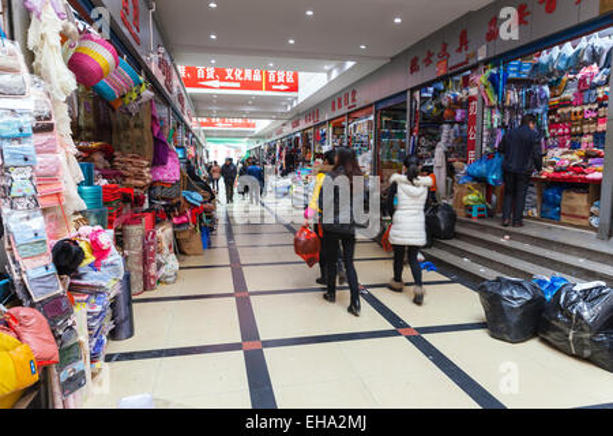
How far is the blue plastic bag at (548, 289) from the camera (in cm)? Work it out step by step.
Endpoints: (544, 297), (566, 278)
Physical size ≈ 23.4 cm
Apparent size = √((566 - 544)² + (297 - 278)²) = 29 px
Focal length ≈ 400 px
Depth = focal length × physical size / apparent size = 400 × 23.4 / 29 = 322.8 cm
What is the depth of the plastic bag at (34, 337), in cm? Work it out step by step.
Endpoints: (12, 307), (58, 362)
Physical size ≈ 29.6 cm
Apparent size = √((58 - 12)² + (362 - 307)²) = 72 px
Depth = focal length × physical size / apparent size = 400 × 29.6 / 72 = 164.4 cm
